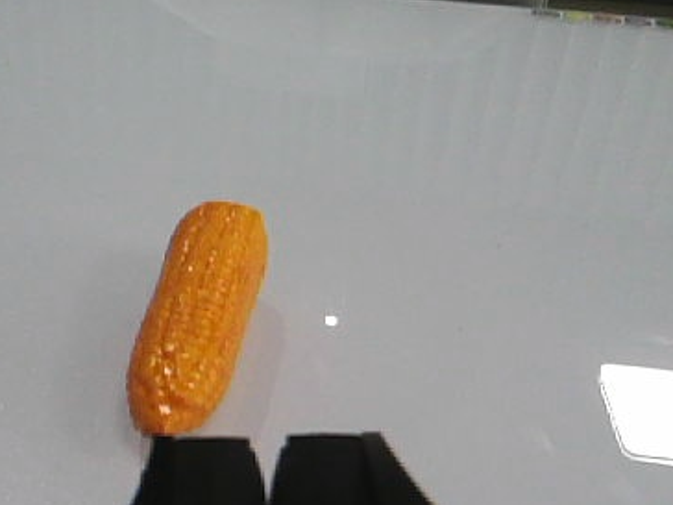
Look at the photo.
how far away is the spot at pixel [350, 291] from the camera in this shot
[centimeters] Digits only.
44.3

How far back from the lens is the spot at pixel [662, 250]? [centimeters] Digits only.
51.2

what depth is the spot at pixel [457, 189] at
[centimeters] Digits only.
54.8

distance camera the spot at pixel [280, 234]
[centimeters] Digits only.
48.1

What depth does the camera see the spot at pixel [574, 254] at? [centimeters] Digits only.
49.8

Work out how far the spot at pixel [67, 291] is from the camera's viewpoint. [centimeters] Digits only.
41.5

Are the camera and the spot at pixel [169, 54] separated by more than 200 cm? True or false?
false

